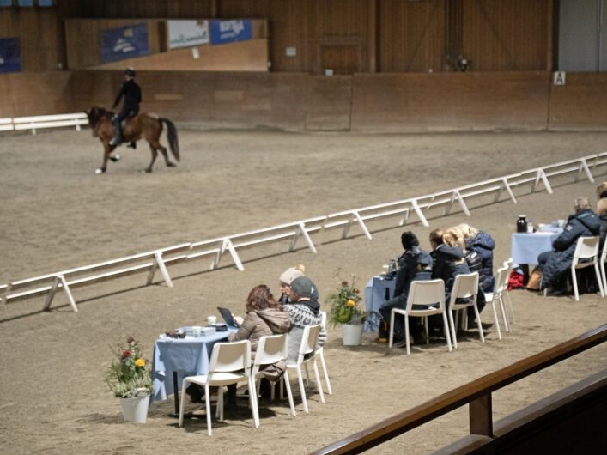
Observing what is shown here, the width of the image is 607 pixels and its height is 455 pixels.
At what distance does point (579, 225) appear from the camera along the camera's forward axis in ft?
72.3

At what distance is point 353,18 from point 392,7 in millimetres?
1202

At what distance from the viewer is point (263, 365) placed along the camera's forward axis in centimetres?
1545

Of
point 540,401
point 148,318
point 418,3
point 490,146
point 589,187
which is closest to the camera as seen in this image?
point 540,401

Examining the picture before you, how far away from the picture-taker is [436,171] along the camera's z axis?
40.4m

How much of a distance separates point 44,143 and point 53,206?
17845 millimetres

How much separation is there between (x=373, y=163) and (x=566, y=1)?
1335 centimetres

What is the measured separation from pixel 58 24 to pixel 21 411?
157 feet

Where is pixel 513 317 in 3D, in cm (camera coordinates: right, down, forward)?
(189, 81, 2054)

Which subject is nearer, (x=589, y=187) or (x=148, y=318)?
(x=148, y=318)

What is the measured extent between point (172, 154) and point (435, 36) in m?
11.7

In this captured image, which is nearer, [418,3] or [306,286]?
[306,286]

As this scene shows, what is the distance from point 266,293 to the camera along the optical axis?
16.0 metres

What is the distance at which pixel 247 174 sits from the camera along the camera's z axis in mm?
40401

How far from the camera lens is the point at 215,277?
25.0 meters

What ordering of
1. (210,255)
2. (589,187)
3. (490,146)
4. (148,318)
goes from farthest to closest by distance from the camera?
(490,146) → (589,187) → (210,255) → (148,318)

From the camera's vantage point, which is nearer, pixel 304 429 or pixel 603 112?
pixel 304 429

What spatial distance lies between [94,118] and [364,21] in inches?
645

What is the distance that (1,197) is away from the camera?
36346mm

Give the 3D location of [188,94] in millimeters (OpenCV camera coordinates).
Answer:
(-2980, -3435, 59046)

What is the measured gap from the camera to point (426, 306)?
1888 cm

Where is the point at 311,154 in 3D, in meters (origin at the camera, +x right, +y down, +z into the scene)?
(0.16, -1.49, 46.41)

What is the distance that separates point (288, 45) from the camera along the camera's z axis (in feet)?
197
